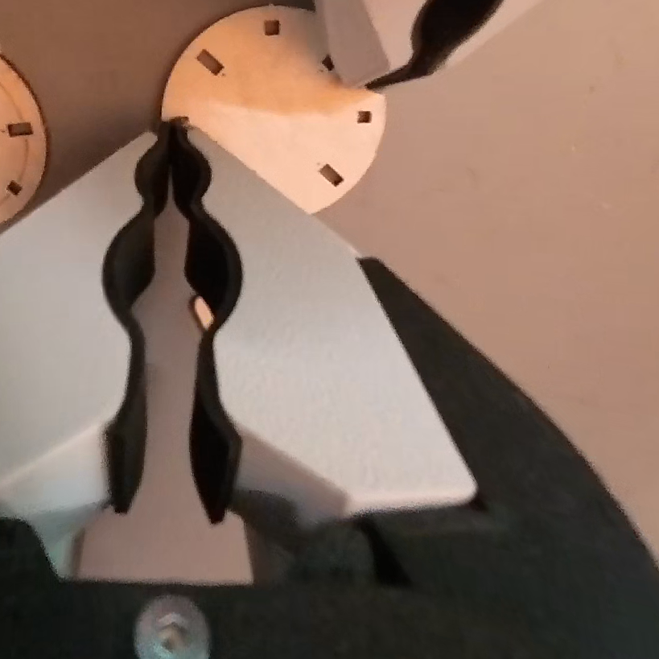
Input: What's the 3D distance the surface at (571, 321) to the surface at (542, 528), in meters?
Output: 0.131
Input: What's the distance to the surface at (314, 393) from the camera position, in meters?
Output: 0.079
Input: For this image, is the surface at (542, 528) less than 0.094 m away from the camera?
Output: Yep.
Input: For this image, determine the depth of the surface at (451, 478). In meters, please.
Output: 0.075
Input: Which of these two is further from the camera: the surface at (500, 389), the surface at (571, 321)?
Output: surface at (571, 321)
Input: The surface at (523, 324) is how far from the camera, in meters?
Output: 0.194
